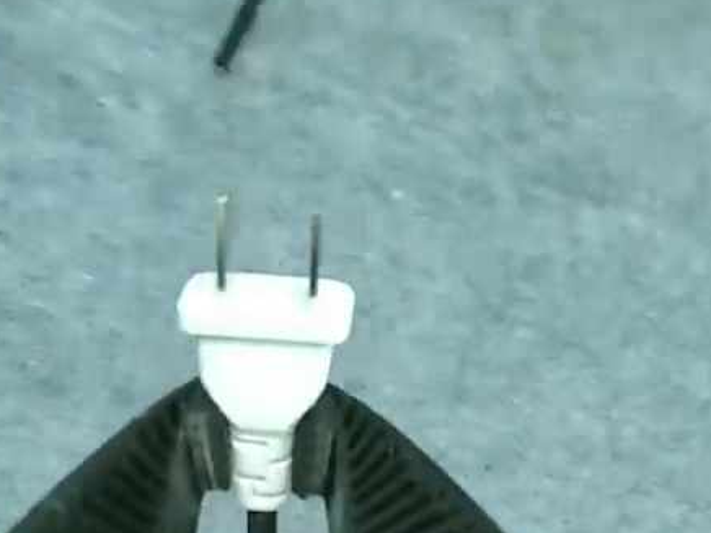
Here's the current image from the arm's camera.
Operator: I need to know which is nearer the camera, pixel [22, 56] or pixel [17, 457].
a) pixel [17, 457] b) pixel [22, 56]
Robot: b)
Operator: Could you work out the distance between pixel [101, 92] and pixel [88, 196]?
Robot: 3.0 cm
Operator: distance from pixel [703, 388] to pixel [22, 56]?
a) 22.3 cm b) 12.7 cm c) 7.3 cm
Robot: a)
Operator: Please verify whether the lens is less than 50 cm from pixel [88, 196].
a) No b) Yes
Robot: b)
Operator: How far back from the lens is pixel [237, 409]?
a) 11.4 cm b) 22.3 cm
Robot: a)
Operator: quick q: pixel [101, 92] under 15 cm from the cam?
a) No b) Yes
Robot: a)
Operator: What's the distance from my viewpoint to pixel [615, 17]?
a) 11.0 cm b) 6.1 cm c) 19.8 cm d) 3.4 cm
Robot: c)
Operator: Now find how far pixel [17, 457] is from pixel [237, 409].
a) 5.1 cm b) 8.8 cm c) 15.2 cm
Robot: c)
